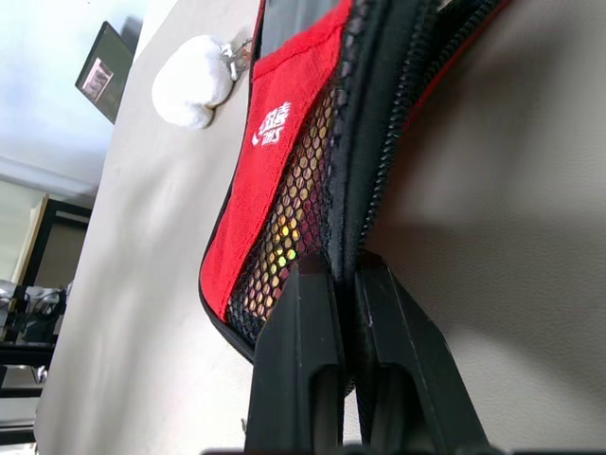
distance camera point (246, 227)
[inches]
5.5 in
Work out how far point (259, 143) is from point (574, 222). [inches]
4.3 in
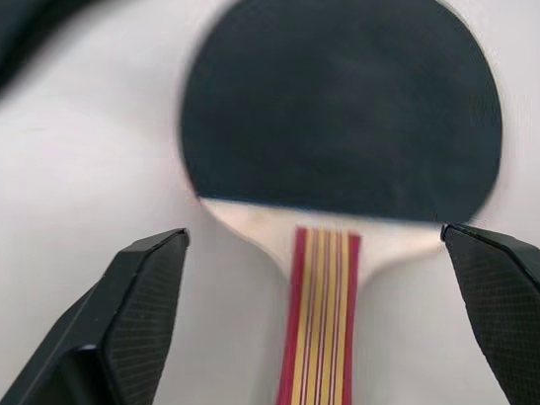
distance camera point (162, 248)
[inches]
3.3 in
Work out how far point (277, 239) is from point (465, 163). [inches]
3.6 in
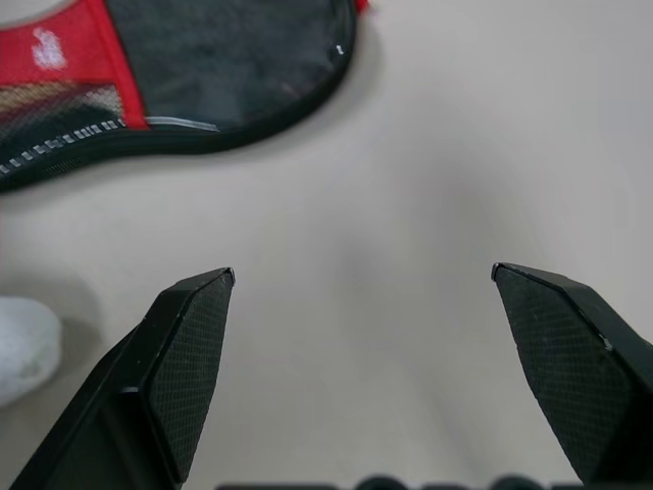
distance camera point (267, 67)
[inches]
9.7 in
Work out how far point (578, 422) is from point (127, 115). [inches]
9.5 in
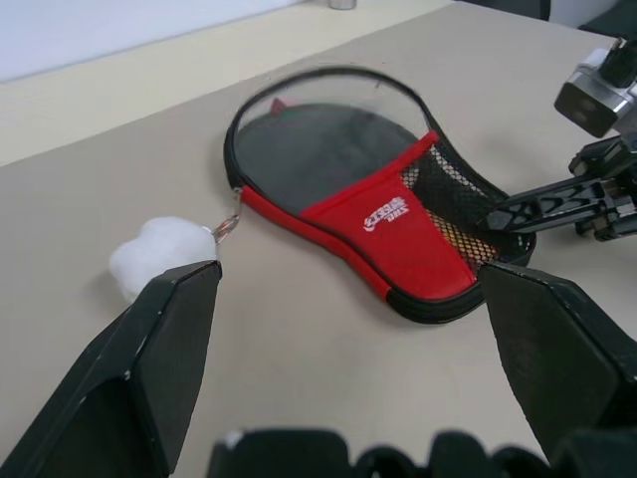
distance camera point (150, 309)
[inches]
2.7 in
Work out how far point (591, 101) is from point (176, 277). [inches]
10.8 in
